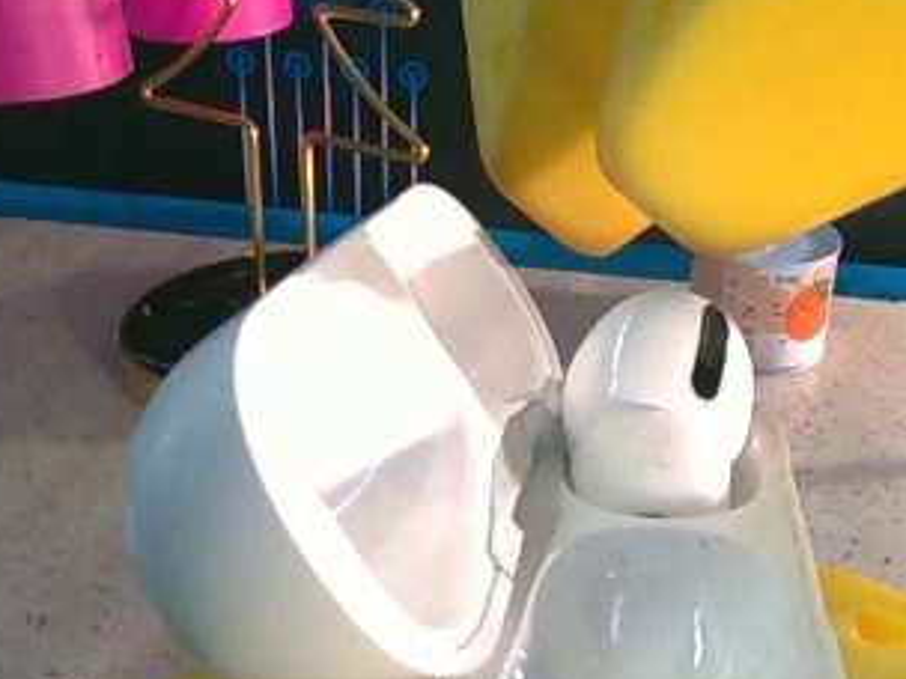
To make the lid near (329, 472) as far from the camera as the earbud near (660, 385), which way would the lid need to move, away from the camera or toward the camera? away from the camera
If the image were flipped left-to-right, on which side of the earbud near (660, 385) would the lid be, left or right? right
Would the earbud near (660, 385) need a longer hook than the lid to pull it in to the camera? yes
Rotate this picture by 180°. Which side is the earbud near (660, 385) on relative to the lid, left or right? left
